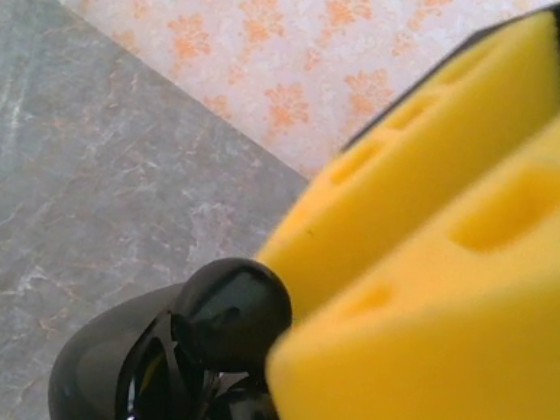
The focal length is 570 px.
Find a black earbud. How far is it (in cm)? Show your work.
Position in the image: (232, 310)
Edge pixels: (200, 364), (261, 266)
Span in pixels = √((261 − 200)² + (364 − 266)²) = 115 px
Physical span ≈ 1.6 cm
Distance = focal length × physical span / span in pixels = 570 × 1.6 / 115 = 7.9 cm
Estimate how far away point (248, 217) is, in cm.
49.2
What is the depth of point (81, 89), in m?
0.516
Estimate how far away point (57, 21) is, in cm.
59.4
